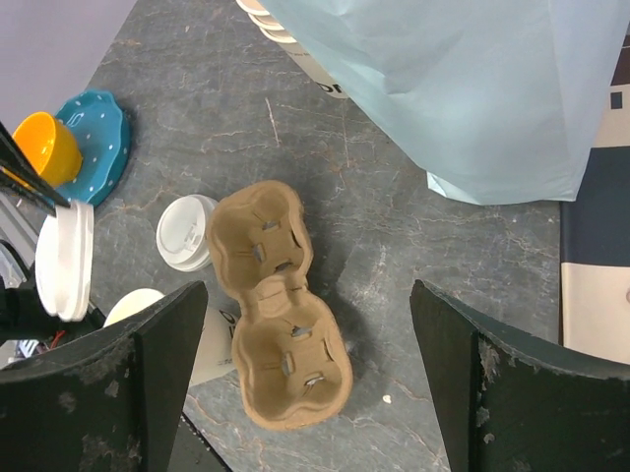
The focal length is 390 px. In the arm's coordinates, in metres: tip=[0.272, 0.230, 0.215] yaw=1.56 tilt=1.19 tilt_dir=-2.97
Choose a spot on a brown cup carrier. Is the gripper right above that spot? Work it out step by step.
Brown cup carrier: pixel (291, 361)
Spot straight below the gripper: (410, 321)
Gap right in the picture ≈ -0.111 m
Gap up in the picture ≈ -0.032 m
Picture right, in the arm's axes = (cos(yaw), sin(yaw)) = (cos(1.56), sin(1.56)) = (0.011, 1.000)
Picture up, in the arm's axes = (-sin(yaw), cos(yaw)) = (-1.000, 0.011)
Move = gap right · picture right + gap up · picture up = -0.111 · (0.011, 1.000) + (-0.032) · (-1.000, 0.011) = (0.031, -0.111) m
Target = tip + move = (0.272, 0.230) + (0.031, -0.111) = (0.303, 0.119) m
Distance to move = √(0.031² + (-0.111)²) = 0.115 m
Lined up (within 0.02 m)? 0.115 ≥ 0.02, so no
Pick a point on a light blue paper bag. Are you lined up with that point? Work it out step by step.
Light blue paper bag: pixel (488, 88)
Spot straight below the gripper: (410, 321)
Gap right in the picture ≈ 0.074 m
Gap up in the picture ≈ 0.076 m
Picture right, in the arm's axes = (cos(yaw), sin(yaw)) = (cos(1.56), sin(1.56)) = (0.011, 1.000)
Picture up, in the arm's axes = (-sin(yaw), cos(yaw)) = (-1.000, 0.011)
Move = gap right · picture right + gap up · picture up = 0.074 · (0.011, 1.000) + 0.076 · (-1.000, 0.011) = (-0.075, 0.075) m
Target = tip + move = (0.272, 0.230) + (-0.075, 0.075) = (0.197, 0.305) m
Distance to move = √((-0.075)² + 0.075²) = 0.106 m
Lined up (within 0.02 m)? 0.106 ≥ 0.02, so no
